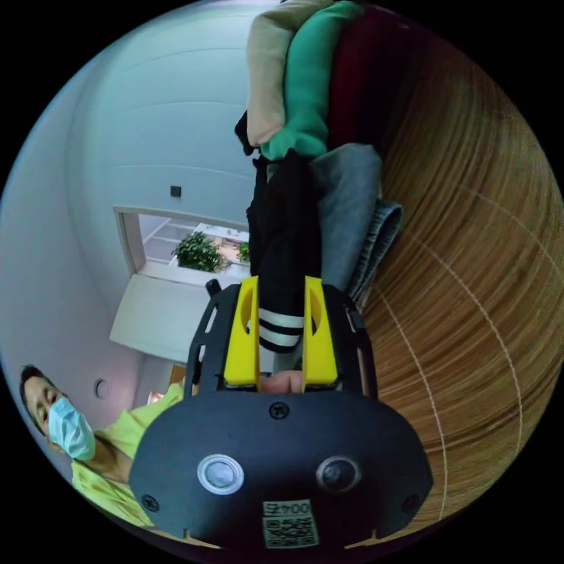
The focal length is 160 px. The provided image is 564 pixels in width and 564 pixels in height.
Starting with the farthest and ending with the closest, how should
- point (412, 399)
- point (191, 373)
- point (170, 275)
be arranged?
point (170, 275)
point (412, 399)
point (191, 373)

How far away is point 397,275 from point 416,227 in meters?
0.057

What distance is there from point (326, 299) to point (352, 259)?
75mm

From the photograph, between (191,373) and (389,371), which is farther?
(389,371)

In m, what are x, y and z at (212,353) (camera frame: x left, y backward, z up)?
(0.033, -0.068, -0.031)

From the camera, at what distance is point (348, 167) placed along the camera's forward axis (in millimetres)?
135

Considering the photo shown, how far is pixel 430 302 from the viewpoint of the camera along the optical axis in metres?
0.113

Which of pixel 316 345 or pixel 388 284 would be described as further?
pixel 388 284

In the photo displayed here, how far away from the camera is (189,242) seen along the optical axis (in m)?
1.747

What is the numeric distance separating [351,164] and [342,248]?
0.089 m

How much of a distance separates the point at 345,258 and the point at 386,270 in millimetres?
64

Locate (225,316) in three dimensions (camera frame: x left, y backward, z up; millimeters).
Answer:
(32, -85, -16)

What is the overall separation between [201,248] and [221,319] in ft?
6.593

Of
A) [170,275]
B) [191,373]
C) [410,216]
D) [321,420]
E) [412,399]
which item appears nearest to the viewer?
[321,420]

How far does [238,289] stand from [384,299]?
159 millimetres

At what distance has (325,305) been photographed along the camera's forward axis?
91 millimetres

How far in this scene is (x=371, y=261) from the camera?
165mm

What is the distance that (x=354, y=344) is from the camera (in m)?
0.072

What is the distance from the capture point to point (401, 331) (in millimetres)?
137

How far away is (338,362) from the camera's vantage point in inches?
2.56

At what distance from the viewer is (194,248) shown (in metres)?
1.735

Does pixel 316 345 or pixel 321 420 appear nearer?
pixel 321 420

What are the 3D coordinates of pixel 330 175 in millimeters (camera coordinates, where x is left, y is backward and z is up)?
(-54, -162, 129)
